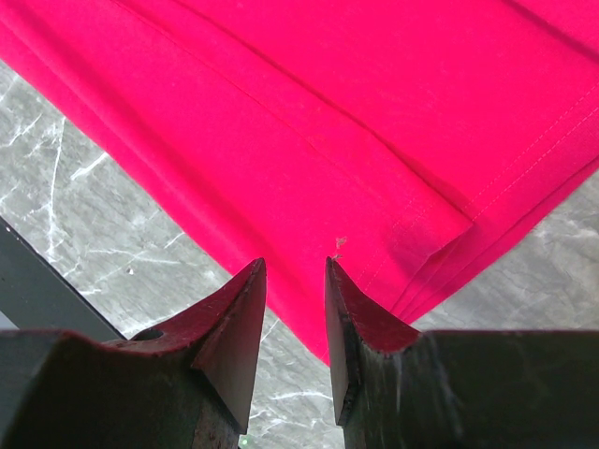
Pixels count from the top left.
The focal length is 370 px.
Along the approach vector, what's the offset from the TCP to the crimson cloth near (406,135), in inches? 2.5 inches ahead.
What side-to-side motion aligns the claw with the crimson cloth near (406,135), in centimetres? It's 5.2 centimetres to the right.
